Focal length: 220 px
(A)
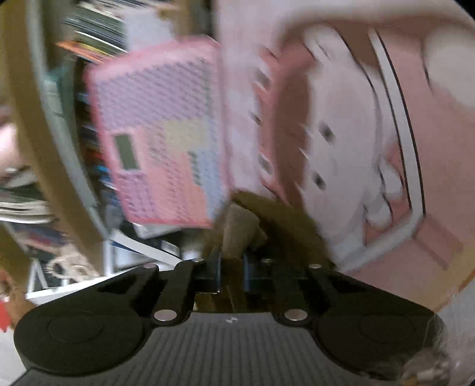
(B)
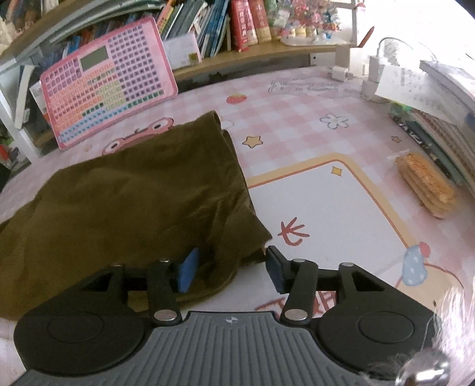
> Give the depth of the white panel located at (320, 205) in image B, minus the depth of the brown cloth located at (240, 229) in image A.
0.074 meters
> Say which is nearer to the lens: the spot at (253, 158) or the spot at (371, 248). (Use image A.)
the spot at (371, 248)
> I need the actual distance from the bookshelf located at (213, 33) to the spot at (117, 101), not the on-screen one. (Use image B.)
approximately 0.278 meters
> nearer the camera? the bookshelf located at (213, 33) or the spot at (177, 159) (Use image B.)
the spot at (177, 159)
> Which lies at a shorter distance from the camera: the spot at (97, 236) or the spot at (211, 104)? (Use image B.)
the spot at (97, 236)
